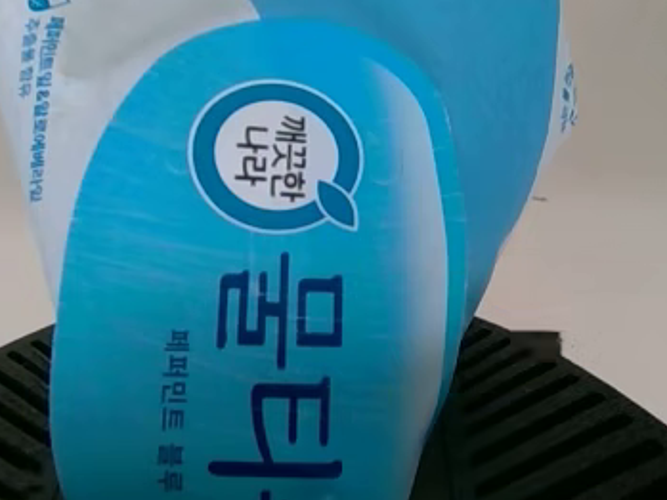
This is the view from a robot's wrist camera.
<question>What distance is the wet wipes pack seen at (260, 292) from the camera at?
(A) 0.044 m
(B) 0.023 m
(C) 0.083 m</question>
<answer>(C) 0.083 m</answer>
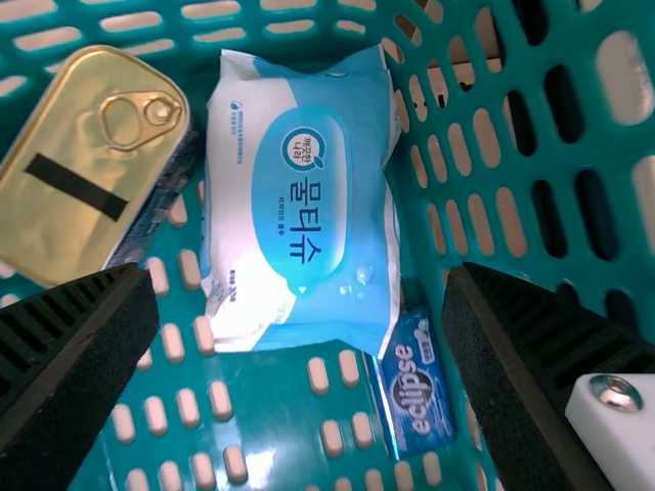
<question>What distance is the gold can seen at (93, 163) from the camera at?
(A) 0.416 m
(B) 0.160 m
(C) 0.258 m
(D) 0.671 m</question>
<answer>(B) 0.160 m</answer>
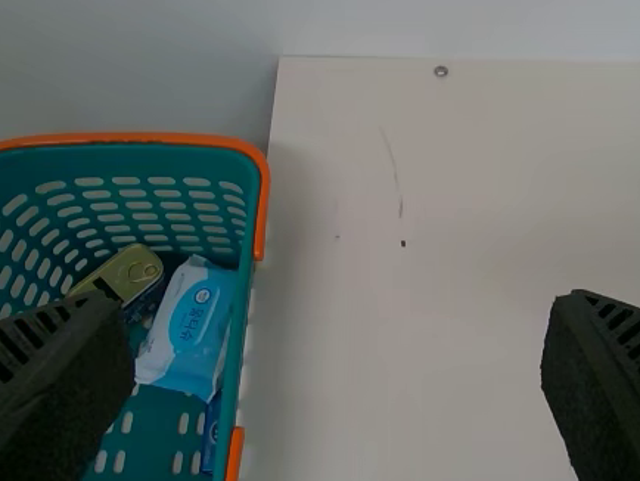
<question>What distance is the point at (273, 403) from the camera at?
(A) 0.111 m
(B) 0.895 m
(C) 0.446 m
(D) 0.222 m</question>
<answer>(C) 0.446 m</answer>
